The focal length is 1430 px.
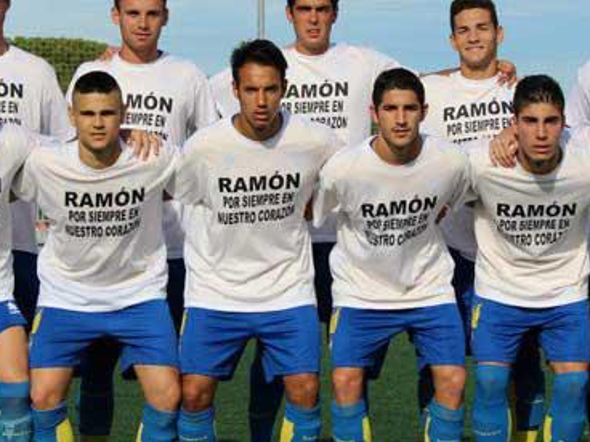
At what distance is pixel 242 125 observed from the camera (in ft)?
18.1

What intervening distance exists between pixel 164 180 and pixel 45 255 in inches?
22.1

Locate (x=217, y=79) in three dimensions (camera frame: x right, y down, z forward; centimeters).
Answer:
(-34, -63, 637)

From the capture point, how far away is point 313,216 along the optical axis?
5607mm

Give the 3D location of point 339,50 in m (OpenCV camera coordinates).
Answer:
(0.19, -0.75, 6.30)

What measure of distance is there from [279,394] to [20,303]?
1168 mm

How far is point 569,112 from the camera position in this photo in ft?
20.4

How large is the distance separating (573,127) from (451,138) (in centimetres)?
52

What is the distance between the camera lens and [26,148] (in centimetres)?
562

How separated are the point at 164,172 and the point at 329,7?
120 cm

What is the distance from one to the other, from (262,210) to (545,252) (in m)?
1.12

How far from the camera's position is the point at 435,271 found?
5556 millimetres

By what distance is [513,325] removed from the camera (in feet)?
18.3

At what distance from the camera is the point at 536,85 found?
17.7ft

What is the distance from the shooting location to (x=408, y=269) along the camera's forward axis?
5.53 meters

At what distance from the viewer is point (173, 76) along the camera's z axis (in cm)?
611

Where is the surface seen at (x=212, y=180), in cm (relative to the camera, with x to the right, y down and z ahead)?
(-31, -16, 546)

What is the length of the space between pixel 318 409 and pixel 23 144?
5.07ft
